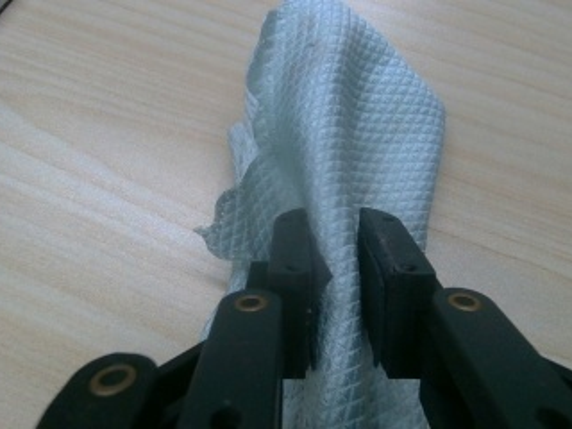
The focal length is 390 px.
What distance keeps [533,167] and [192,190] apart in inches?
4.70

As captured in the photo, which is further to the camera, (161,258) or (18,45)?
(18,45)

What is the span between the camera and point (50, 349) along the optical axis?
0.356 ft

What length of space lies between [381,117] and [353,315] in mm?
59

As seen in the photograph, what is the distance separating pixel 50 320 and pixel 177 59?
0.099 m

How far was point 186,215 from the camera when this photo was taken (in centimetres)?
12.4

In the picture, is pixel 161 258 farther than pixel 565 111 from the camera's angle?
No

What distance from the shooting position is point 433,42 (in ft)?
0.510

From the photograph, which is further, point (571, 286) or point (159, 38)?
point (159, 38)

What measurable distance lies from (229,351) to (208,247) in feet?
0.196

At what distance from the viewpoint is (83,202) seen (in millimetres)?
125

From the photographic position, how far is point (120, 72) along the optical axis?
0.471ft

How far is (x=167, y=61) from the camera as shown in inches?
5.76

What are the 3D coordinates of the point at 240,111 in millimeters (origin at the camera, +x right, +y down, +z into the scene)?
(-16, -37, 139)

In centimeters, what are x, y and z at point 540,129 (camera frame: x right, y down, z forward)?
(9.5, -3.2, 14.1)

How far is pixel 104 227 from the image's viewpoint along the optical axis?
0.399ft

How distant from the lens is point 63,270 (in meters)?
0.116
